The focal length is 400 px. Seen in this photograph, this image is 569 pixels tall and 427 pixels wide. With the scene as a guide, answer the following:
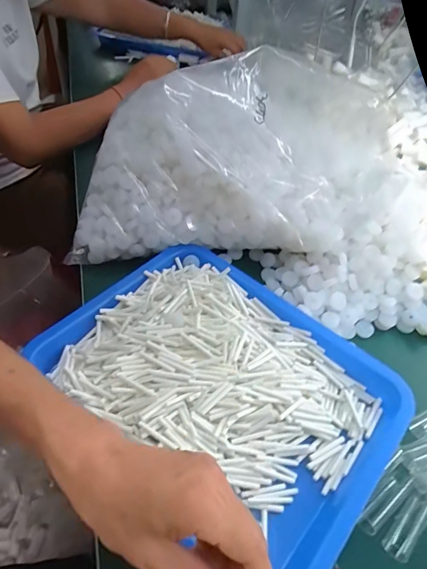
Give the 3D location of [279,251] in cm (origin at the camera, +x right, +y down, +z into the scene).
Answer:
(9.1, -4.5, 55.3)

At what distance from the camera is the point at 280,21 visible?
1046mm

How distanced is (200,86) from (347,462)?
48.0 centimetres

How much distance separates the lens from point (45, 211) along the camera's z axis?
2.801 feet

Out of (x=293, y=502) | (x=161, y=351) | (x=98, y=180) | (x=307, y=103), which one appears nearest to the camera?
(x=293, y=502)

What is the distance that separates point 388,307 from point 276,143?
0.819 ft

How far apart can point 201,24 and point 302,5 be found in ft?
0.976

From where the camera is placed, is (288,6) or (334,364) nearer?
(334,364)

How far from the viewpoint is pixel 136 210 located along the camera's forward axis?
49.1 cm

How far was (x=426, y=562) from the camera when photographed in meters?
0.331

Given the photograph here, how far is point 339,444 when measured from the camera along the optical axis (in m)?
0.386

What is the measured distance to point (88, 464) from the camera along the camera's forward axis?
241 millimetres

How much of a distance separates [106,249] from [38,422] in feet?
0.915

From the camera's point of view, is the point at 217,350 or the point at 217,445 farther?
the point at 217,350

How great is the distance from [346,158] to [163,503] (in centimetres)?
51.5

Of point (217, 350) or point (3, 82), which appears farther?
point (3, 82)

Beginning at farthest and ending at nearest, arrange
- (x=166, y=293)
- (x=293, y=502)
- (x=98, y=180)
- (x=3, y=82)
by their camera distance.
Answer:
(x=3, y=82) > (x=98, y=180) > (x=166, y=293) > (x=293, y=502)

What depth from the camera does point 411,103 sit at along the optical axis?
2.683 feet

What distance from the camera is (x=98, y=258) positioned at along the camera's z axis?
513mm

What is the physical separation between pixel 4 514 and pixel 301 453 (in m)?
0.744

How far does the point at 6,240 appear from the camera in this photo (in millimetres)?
904

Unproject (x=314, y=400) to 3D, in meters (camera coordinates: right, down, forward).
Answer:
(0.104, 0.119, 0.414)

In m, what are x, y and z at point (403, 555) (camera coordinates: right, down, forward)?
(0.154, 0.220, 0.327)
